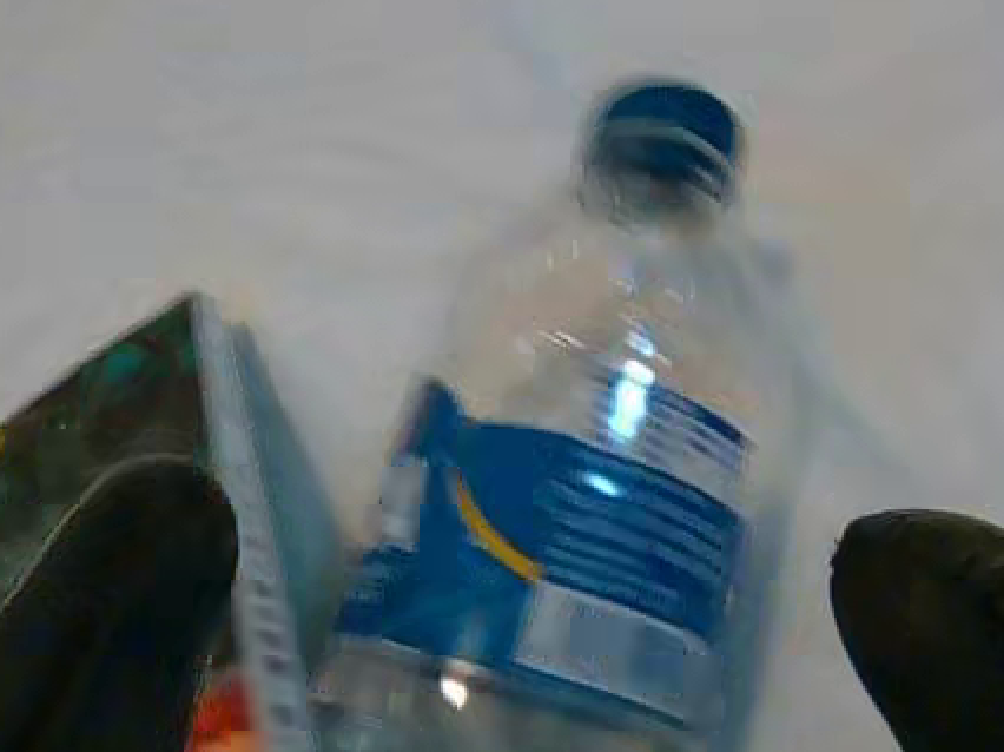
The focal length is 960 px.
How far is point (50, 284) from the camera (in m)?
0.29
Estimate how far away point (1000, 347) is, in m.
0.17
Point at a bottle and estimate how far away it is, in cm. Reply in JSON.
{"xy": [522, 677], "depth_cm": 14.9}
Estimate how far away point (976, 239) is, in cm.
18.6
